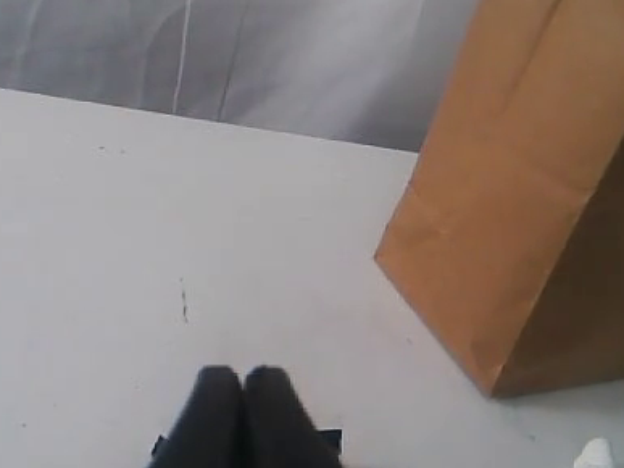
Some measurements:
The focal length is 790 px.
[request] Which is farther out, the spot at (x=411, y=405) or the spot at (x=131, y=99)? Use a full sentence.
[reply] Measured from the camera, the farther of the spot at (x=411, y=405) and the spot at (x=131, y=99) is the spot at (x=131, y=99).
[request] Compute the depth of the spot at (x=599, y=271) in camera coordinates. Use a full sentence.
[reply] The spot at (x=599, y=271) has a depth from the camera of 18.8in.
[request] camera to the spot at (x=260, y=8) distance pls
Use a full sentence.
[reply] The estimated depth of the spot at (x=260, y=8) from the camera is 30.5in.
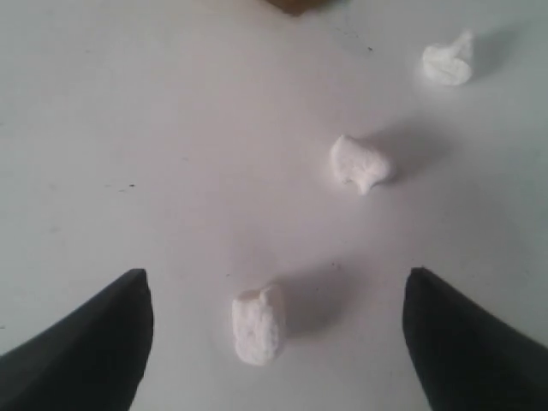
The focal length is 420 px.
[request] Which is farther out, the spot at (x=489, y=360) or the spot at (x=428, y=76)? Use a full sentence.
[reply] Measured from the camera, the farther of the spot at (x=489, y=360) and the spot at (x=428, y=76) is the spot at (x=428, y=76).
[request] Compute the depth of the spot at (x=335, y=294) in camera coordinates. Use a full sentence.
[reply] The spot at (x=335, y=294) has a depth from the camera of 7.2in.
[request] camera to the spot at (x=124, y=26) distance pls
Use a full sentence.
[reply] The estimated depth of the spot at (x=124, y=26) from the camera is 9.1in.
